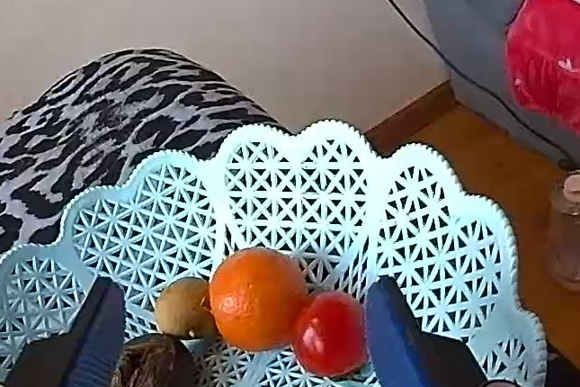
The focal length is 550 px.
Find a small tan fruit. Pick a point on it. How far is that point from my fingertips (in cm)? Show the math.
Where the fingertips would meet: pixel (244, 305), depth ≈ 12.9 cm
Small tan fruit: pixel (184, 307), depth ≈ 20.8 cm
Forward = object depth - fingertip depth = 20.8 - 12.9 = 7.9 cm
Right of the fingertips ≈ -2.2 cm
Down from the fingertips ≈ 2.3 cm
Total distance = √(forward² + right² + down²) = √(7.9² + (-2.2)² + 2.3²) = 8.5 cm
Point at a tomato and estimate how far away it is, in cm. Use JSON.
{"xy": [330, 334], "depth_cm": 17.1}
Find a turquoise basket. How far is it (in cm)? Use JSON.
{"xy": [301, 184], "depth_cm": 22.1}
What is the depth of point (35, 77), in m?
1.142
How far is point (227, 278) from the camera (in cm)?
19.4
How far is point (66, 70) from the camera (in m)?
1.155
